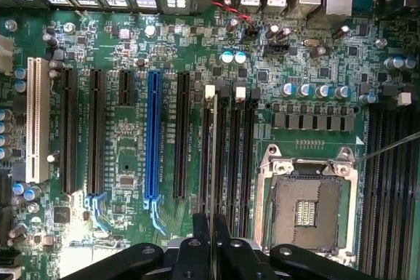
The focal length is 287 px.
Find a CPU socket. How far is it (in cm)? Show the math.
Pixel: (310, 208)
Endpoints: (255, 202), (356, 206)
Size in pixels = √((356 - 255)² + (206 - 202)²) = 101 px
Physical size ≈ 7.8 cm
Distance = focal length × physical size / size in pixels = 287 × 7.8 / 101 = 22.2 cm
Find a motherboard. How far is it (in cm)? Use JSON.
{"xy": [129, 148], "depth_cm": 21.1}
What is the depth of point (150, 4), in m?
0.20
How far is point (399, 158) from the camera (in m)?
0.21
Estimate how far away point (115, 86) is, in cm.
20.9
